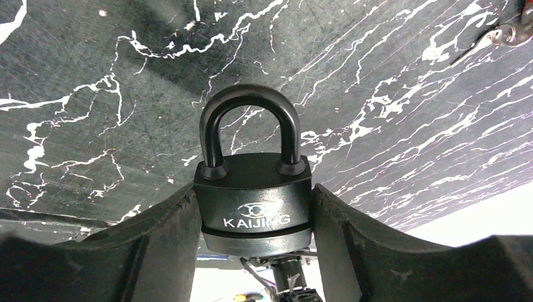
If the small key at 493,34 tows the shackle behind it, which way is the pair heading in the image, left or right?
right
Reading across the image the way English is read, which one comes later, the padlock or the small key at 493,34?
the small key
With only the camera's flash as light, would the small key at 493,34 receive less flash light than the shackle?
yes
